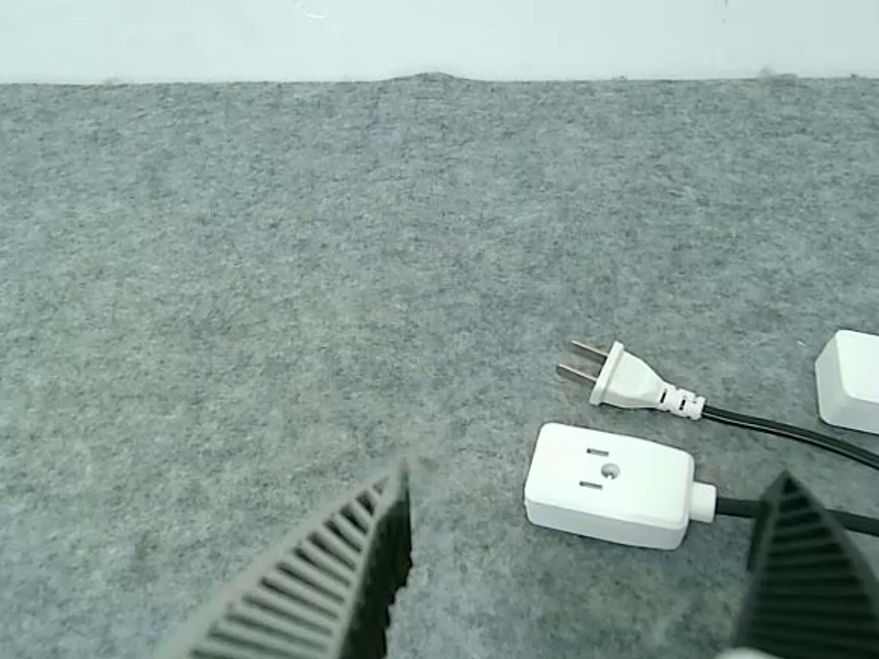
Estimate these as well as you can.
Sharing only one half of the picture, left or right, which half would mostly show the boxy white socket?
Right.
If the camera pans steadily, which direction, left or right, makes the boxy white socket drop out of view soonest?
Left.
